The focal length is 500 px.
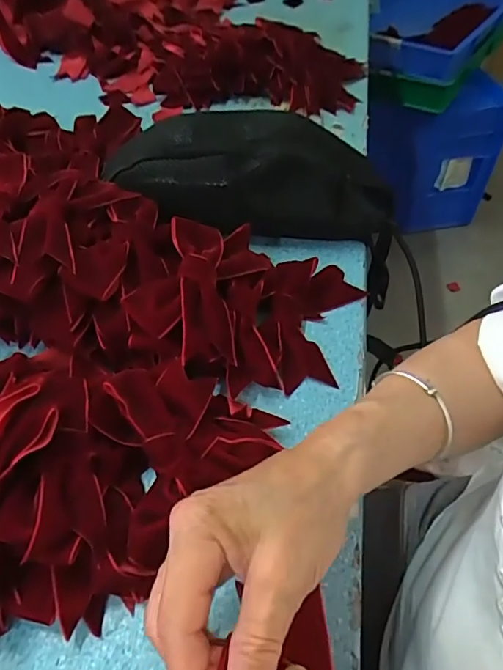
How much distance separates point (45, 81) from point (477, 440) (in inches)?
28.03

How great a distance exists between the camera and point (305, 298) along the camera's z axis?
0.421 meters

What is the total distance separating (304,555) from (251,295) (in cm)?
21.8

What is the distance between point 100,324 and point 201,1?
727mm

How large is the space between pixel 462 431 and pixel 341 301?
0.497 feet

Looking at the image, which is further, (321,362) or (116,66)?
(116,66)

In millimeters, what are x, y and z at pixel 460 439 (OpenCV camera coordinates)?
(139, 69, 332)

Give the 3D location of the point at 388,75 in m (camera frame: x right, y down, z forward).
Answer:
(0.311, -0.591, 1.135)

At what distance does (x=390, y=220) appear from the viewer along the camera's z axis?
476 millimetres

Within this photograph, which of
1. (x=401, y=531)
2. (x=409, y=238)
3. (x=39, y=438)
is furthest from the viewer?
(x=409, y=238)

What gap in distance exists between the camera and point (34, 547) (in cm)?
26.1

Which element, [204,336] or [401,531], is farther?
[401,531]

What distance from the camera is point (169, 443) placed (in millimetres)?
320

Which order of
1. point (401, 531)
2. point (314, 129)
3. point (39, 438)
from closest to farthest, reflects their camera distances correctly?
point (39, 438) < point (401, 531) < point (314, 129)

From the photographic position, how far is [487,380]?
31.9 centimetres

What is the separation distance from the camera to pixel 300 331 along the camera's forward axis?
16.14 inches

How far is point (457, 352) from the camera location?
0.325 metres

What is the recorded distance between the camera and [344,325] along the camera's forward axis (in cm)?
41.9

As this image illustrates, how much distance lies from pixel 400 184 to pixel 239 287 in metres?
1.072

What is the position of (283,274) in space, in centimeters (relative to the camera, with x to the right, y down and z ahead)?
(2.7, -5.1, 42.2)

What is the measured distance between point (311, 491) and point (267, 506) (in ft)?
0.069

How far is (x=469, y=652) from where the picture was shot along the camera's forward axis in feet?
0.840

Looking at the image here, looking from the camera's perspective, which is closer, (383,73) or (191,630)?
(191,630)
